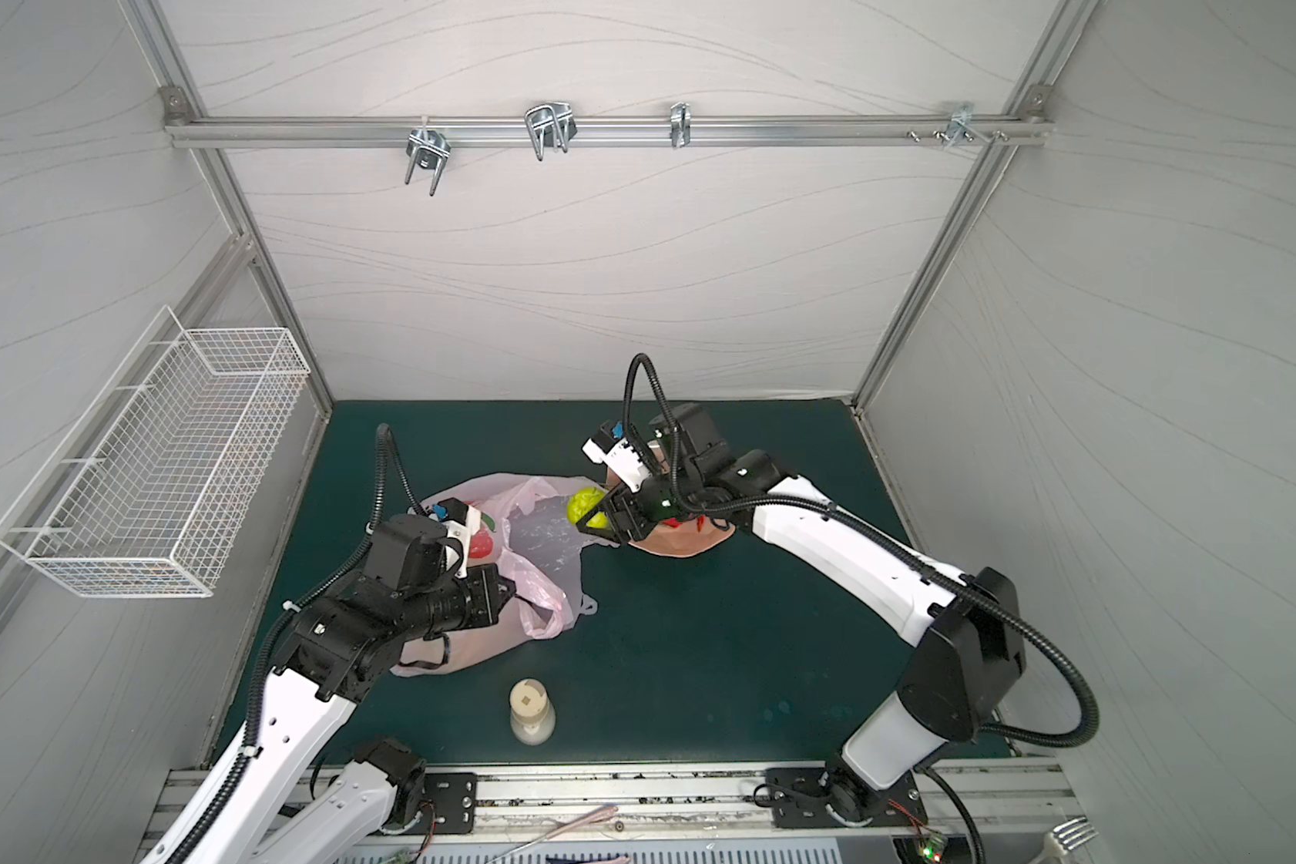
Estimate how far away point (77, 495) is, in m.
0.605
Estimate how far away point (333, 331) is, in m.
1.126
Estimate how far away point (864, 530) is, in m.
0.515
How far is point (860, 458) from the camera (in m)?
1.172
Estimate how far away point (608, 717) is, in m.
0.826
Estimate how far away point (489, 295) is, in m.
1.072
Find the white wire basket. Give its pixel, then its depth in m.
(152, 485), 0.703 m
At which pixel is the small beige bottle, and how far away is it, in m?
(532, 721), 0.746 m
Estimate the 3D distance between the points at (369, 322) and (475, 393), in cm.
26.2
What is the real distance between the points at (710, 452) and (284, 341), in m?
0.582
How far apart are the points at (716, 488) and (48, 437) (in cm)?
72.1
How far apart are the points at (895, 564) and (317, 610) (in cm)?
50.5
